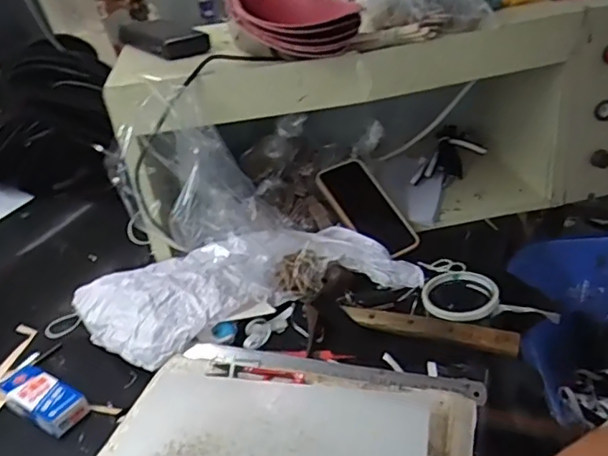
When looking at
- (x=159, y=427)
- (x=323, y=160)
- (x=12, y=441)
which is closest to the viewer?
(x=159, y=427)

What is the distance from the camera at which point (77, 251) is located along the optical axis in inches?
31.91

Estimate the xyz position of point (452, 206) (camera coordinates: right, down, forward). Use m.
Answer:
(0.222, -0.033, 0.847)

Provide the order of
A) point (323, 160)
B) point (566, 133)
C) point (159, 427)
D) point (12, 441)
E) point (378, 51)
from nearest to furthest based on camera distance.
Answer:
point (159, 427)
point (12, 441)
point (378, 51)
point (566, 133)
point (323, 160)

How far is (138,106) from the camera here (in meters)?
0.64

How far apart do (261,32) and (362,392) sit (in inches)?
16.42

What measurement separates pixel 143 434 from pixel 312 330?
21.8 cm

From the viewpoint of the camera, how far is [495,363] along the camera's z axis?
57.5 cm

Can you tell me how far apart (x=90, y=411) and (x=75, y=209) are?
34.7 cm

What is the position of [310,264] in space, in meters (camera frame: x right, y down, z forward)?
(0.009, 0.045, 0.706)

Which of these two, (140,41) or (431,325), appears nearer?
(431,325)

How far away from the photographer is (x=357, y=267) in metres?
0.72

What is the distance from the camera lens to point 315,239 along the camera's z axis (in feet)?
2.43

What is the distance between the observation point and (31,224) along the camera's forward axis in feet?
2.71

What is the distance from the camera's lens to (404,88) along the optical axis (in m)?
0.69

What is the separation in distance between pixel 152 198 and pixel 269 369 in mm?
270

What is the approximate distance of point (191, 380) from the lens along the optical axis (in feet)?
1.84

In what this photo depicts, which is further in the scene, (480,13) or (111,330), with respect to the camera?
(480,13)

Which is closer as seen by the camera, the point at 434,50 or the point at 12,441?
the point at 12,441

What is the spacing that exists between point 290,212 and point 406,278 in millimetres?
182

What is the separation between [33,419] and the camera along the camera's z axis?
1.896ft

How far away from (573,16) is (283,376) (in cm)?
55.7

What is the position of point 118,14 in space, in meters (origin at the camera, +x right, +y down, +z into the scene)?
(-0.485, -0.559, 1.498)
